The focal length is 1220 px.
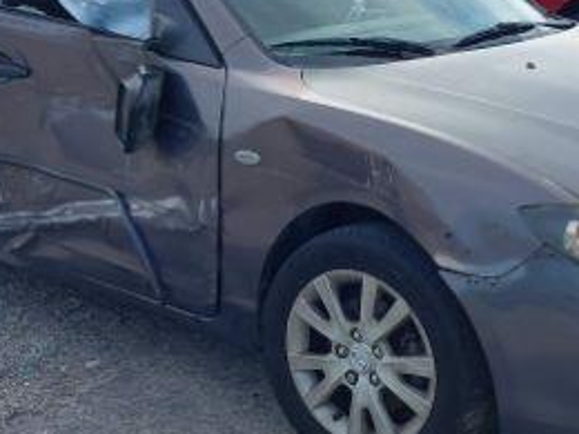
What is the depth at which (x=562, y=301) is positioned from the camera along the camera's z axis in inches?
116

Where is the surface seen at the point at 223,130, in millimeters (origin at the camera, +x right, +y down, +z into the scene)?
(-191, -254, 3572)

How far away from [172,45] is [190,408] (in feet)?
3.78

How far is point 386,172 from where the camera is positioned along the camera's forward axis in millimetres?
3214

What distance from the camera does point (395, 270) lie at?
3.18 meters

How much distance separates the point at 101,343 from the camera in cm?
439

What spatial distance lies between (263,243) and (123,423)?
77 centimetres

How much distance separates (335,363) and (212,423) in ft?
1.92

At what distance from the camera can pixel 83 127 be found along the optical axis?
153 inches

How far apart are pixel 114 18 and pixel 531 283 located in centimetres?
167

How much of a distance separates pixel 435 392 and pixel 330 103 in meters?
0.85

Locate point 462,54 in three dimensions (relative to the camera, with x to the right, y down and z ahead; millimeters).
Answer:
(548, -516, 3846)

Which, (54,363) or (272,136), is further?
(54,363)

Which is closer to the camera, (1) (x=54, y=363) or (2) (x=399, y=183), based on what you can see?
(2) (x=399, y=183)

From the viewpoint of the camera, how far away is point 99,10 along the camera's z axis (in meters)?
3.94

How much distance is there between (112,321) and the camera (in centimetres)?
457

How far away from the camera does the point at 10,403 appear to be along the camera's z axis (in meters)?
3.95

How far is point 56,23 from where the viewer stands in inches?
158

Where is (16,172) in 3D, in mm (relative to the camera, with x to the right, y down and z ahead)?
(-921, -151, 4158)

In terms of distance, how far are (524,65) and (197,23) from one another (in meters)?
1.03

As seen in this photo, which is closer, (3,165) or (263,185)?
(263,185)
